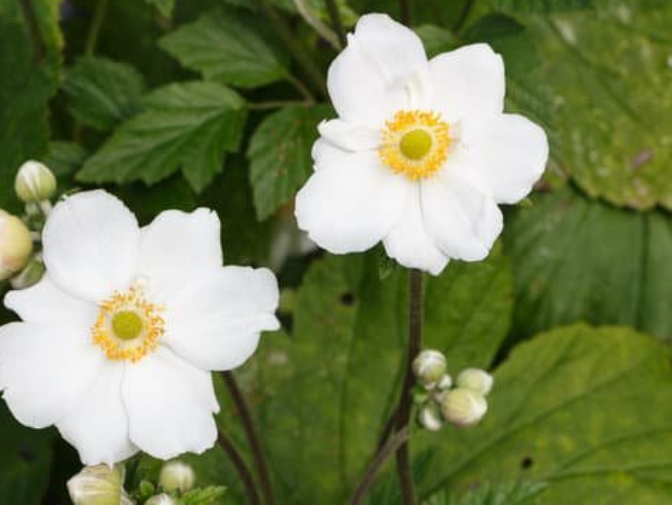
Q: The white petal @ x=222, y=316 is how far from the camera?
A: 41.4 cm
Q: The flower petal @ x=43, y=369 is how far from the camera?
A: 41.1 cm
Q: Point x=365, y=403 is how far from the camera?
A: 55.4 cm
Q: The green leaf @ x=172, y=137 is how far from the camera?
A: 50.8 cm
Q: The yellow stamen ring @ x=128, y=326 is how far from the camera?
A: 41.3 cm
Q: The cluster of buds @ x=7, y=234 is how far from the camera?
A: 40.1 cm
